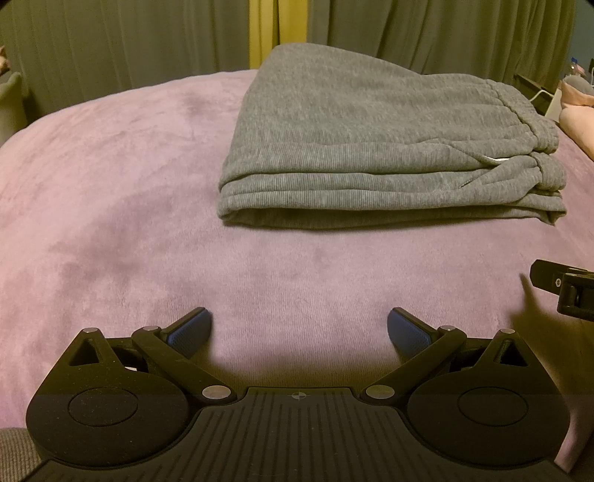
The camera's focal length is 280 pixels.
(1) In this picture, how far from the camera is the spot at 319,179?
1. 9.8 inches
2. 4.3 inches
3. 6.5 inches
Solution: 3.
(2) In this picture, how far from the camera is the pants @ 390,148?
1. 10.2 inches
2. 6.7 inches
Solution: 2.
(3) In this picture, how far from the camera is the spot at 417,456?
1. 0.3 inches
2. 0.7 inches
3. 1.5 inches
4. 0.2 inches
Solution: 3.
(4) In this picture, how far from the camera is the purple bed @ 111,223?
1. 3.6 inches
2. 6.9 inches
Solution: 2.
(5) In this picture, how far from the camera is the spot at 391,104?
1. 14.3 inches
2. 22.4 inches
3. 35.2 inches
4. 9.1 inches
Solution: 4.
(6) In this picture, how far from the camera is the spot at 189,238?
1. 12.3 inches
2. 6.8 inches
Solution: 2.
